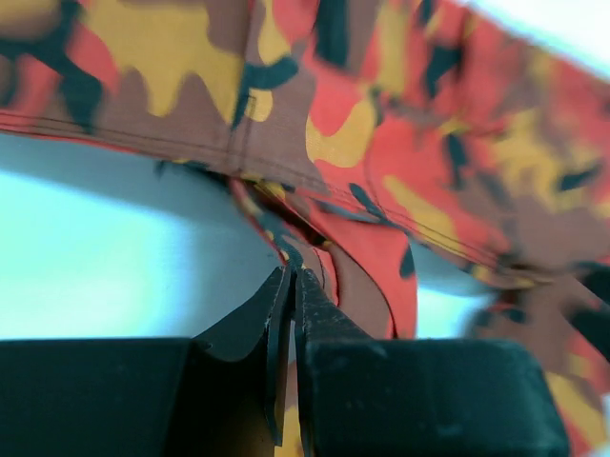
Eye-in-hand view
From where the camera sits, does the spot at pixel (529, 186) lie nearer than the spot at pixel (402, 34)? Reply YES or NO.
NO
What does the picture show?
A black gripper is at a piece of camouflage-patterned fabric in red, brown, yellow and dark green.
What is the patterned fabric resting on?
The patterned fabric is on a pale, bluish-white surface.
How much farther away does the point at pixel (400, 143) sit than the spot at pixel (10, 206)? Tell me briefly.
Estimated 9.5 centimeters.
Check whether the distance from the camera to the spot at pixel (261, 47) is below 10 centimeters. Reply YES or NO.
NO
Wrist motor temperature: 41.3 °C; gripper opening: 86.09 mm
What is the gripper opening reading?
The gripper opening reads 86.09 mm.
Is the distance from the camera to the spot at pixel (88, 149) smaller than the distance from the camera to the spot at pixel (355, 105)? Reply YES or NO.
YES
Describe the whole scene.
A camouflage-patterned cloth item with stitched seams stretches across a pale, bluish surface. Black gripper fingers reach in from the bottom of the view, near a folded strip of the same fabric. Parts of the fabric toward the edges look blurred.
